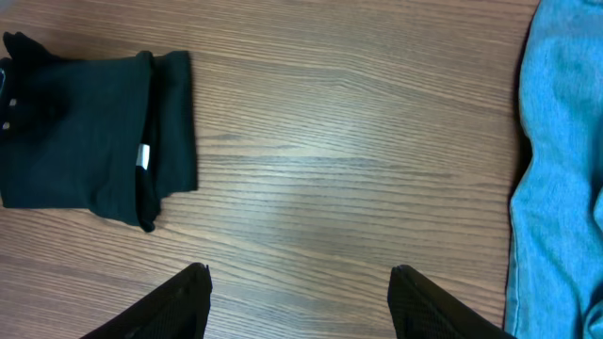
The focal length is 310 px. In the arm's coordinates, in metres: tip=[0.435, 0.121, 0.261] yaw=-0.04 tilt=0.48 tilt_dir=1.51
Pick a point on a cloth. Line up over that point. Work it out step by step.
Cloth: at (556, 265)
Spot straight below the gripper: (296, 209)
Error right in the picture ≈ 0.292 m
Error up in the picture ≈ -0.058 m
Picture right, in the arm's axes = (cos(yaw), sin(yaw)) = (cos(-0.04), sin(-0.04)) = (0.999, -0.040)
Picture up, in the arm's axes = (-sin(yaw), cos(yaw)) = (0.040, 0.999)
Move = error right · picture right + error up · picture up = 0.292 · (0.999, -0.040) + (-0.058) · (0.040, 0.999) = (0.289, -0.070) m
Goal = tip + move = (0.435, 0.121) + (0.289, -0.070) = (0.724, 0.051) m
Distance to move = √(0.289² + (-0.070)²) = 0.297 m
Already lined up (within 0.02 m)? 0.297 ≥ 0.02, so no
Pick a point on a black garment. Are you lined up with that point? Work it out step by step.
Black garment: at (97, 107)
Spot straight below the gripper: (296, 209)
Error right in the picture ≈ -0.233 m
Error up in the picture ≈ 0.116 m
Picture right, in the arm's axes = (cos(yaw), sin(yaw)) = (cos(-0.04), sin(-0.04)) = (0.999, -0.040)
Picture up, in the arm's axes = (-sin(yaw), cos(yaw)) = (0.040, 0.999)
Move = error right · picture right + error up · picture up = -0.233 · (0.999, -0.040) + 0.116 · (0.040, 0.999) = (-0.228, 0.125) m
Goal = tip + move = (0.435, 0.121) + (-0.228, 0.125) = (0.207, 0.246) m
Distance to move = √((-0.228)² + 0.125²) = 0.260 m
Lined up (within 0.02 m)? 0.260 ≥ 0.02, so no
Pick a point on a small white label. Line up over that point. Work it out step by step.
Small white label: at (143, 147)
Spot straight below the gripper: (296, 209)
Error right in the picture ≈ -0.177 m
Error up in the picture ≈ 0.070 m
Picture right, in the arm's axes = (cos(yaw), sin(yaw)) = (cos(-0.04), sin(-0.04)) = (0.999, -0.040)
Picture up, in the arm's axes = (-sin(yaw), cos(yaw)) = (0.040, 0.999)
Move = error right · picture right + error up · picture up = -0.177 · (0.999, -0.040) + 0.070 · (0.040, 0.999) = (-0.174, 0.077) m
Goal = tip + move = (0.435, 0.121) + (-0.174, 0.077) = (0.261, 0.198) m
Distance to move = √((-0.174)² + 0.077²) = 0.190 m
Already lined up (within 0.02 m)? 0.190 ≥ 0.02, so no
